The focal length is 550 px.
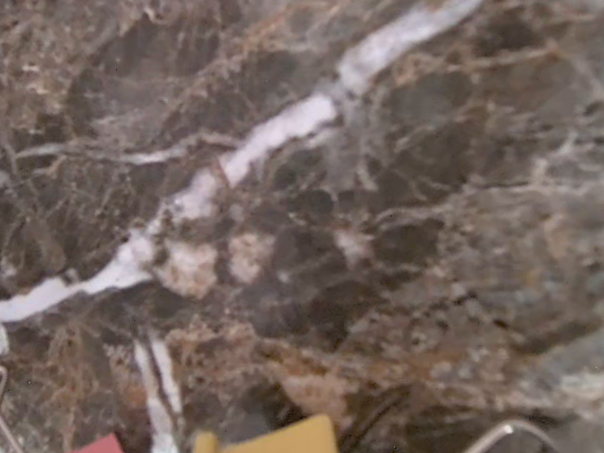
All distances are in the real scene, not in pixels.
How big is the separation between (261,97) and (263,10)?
14 millimetres

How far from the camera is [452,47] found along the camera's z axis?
0.082 meters

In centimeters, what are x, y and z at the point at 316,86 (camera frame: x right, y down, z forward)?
(0.2, -2.2, 9.1)

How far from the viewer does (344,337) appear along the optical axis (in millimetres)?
100

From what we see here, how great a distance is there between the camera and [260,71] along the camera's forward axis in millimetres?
94

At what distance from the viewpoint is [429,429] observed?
9.9 centimetres

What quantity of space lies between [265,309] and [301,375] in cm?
1.3

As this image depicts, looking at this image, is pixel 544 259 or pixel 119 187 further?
pixel 119 187

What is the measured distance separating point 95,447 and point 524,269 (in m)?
0.097

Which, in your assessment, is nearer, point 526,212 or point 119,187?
point 526,212

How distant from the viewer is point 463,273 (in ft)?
0.294

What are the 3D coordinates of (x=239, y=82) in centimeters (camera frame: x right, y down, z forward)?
(-1.1, -2.4, 9.5)

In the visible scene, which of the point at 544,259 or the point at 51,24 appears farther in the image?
the point at 51,24

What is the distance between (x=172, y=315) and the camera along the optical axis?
113 millimetres

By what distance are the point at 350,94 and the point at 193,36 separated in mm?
31

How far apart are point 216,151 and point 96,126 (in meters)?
0.028

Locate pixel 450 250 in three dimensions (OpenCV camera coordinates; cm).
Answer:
(2.4, 0.3, 9.0)

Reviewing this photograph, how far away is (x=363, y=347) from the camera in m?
0.099

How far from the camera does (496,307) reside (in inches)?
3.51

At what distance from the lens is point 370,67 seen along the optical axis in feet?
0.285

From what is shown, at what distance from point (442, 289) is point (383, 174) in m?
0.020
